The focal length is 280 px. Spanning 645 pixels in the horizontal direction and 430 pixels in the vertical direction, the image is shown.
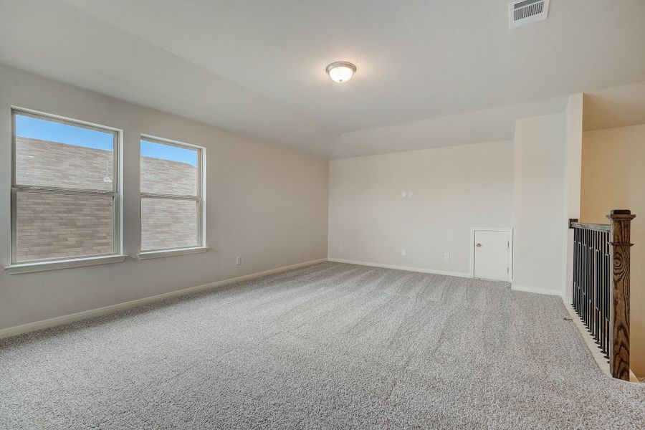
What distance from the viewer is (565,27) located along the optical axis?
220cm

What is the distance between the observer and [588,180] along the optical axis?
4.27 m

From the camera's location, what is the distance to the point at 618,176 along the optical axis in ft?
13.5

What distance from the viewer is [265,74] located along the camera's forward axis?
3043 mm

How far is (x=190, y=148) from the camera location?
397cm

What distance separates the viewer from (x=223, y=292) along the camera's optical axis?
384 centimetres

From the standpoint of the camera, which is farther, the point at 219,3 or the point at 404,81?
the point at 404,81

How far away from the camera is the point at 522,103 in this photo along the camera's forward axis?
376 centimetres

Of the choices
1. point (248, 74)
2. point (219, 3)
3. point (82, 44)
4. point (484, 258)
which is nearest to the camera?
point (219, 3)

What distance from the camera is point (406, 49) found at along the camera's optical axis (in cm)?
253

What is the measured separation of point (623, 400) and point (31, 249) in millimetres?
4700

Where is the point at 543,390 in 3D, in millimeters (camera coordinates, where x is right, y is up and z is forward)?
(1387, -1099, 1747)

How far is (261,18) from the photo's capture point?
214 centimetres

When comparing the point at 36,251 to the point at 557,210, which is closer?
the point at 36,251

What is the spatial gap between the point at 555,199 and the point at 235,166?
15.3 ft

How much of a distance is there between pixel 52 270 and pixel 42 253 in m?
0.20

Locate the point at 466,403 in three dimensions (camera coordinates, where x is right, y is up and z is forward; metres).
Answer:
(0.83, -1.09, 1.61)

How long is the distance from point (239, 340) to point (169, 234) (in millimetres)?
2027

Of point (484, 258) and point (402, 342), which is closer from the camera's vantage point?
point (402, 342)

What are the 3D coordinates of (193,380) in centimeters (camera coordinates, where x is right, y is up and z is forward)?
(-84, -109, 182)

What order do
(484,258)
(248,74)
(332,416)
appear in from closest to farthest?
(332,416), (248,74), (484,258)

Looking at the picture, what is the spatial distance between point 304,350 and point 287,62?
8.79 ft

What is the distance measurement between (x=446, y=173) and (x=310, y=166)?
8.89 ft
